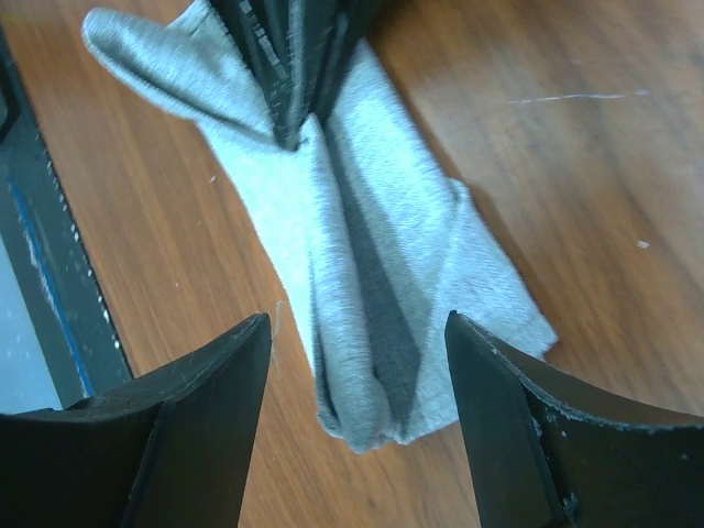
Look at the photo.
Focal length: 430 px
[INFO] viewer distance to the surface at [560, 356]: 17 centimetres
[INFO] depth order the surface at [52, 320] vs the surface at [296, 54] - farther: the surface at [52, 320]
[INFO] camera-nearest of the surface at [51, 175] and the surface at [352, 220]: the surface at [352, 220]
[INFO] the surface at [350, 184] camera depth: 20 centimetres
